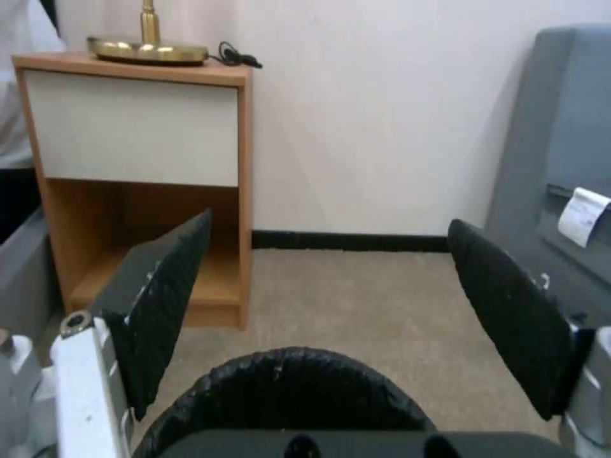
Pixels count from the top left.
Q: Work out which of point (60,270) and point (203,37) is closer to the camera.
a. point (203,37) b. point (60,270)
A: b
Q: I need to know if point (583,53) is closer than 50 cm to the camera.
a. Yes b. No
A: b
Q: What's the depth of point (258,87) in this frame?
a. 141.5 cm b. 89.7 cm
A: b
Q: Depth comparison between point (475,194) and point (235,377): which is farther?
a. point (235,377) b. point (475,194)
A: b
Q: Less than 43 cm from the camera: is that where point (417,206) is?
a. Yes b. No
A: b
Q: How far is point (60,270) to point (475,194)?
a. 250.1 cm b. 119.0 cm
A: b
